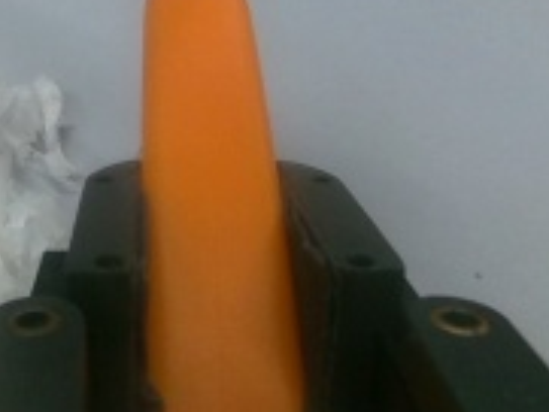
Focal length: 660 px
[request] Where along the depth axis is the spot at pixel (195, 180), counting from the camera? (Unit: inches) Roughly is fine.
[reply] 4 inches
[request] What's the camera's distance to the spot at pixel (225, 277)? (Unit: inches) Roughly is fine.
[reply] 4 inches
[request] Say the depth of the spot at pixel (229, 262). (Unit: inches) Roughly is fine.
[reply] 4 inches
[request] Can you tell me which is farther away, the spot at pixel (347, 392) or the spot at pixel (444, 213)?
[reply] the spot at pixel (444, 213)
[request] How far apart, point to point, are the spot at pixel (368, 222) and the spot at pixel (347, 392)? (Unit: inches) Roughly is fine.
[reply] 1 inch
[request] Range to the spot at pixel (274, 243)? (Unit: inches) Roughly is fine.
[reply] 4 inches
[request] Distance of the spot at pixel (368, 222) from the lens? (Unit: inches) Roughly is fine.
[reply] 4 inches
